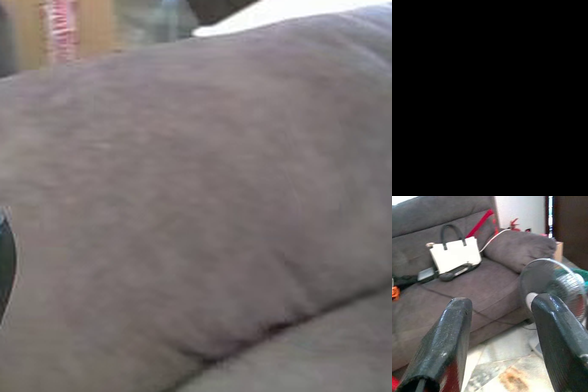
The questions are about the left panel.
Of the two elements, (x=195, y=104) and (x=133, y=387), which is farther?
(x=195, y=104)

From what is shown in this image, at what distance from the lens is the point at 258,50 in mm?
591

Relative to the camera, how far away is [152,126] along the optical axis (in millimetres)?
496

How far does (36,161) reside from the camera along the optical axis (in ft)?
1.508

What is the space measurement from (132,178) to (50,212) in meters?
0.061

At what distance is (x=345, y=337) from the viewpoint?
19.74 inches

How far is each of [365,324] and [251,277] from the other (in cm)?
9.9

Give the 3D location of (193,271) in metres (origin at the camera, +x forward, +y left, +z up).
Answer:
(0.463, 0.002, -0.050)

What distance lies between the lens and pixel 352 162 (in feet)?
1.771

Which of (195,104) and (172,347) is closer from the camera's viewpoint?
(172,347)

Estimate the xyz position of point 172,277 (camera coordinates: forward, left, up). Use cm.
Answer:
(45.6, 1.6, -5.3)

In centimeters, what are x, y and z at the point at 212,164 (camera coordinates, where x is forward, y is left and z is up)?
(49.2, -1.1, 2.3)

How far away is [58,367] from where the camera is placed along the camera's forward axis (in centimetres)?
42.3

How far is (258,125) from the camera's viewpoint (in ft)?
1.711

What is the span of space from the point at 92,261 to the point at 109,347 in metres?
0.055

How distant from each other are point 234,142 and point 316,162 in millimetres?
68

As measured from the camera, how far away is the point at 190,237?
0.466 metres

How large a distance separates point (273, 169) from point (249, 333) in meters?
0.119

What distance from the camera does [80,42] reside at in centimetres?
125.4

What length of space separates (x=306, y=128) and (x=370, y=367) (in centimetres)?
18.2
